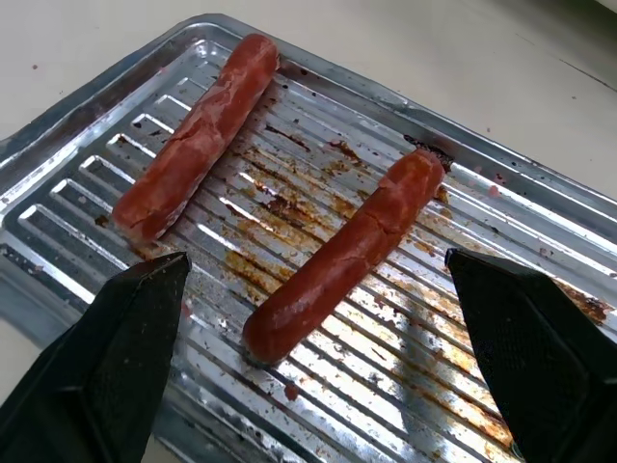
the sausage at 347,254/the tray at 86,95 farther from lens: tray
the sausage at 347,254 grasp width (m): 0.015
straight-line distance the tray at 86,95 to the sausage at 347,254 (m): 0.117
